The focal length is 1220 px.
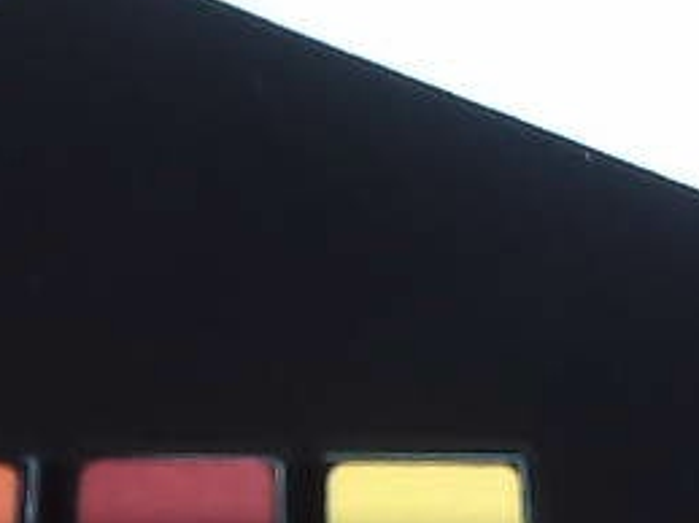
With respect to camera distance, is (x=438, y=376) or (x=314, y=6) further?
(x=314, y=6)

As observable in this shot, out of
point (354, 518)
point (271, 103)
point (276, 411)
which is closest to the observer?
point (354, 518)

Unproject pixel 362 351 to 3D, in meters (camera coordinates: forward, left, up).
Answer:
(0.208, -0.002, -0.015)

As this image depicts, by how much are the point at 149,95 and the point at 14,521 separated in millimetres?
153

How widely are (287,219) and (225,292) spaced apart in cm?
1.9

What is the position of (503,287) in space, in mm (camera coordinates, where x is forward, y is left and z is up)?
(217, -27, -5)

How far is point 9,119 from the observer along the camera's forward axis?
0.759ft

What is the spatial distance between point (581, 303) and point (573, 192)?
0.079 feet

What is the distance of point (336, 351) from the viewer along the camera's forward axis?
208 mm

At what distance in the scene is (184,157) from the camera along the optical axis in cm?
22.9

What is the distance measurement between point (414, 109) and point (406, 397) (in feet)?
0.20

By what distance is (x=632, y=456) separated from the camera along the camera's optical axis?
0.20 m

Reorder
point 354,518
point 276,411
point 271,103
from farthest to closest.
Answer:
point 271,103 > point 276,411 > point 354,518

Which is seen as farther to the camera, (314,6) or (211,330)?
(314,6)

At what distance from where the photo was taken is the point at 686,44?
25.4 cm

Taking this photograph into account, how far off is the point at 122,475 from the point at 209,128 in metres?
0.14

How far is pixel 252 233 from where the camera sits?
0.723ft

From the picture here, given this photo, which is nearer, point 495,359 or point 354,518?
point 354,518

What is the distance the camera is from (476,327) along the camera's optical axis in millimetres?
212

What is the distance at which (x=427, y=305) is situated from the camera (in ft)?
0.70

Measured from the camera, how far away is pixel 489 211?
22.6 centimetres

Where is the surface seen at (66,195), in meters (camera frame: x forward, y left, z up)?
(0.223, 0.052, 0.012)

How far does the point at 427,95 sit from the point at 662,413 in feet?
0.25
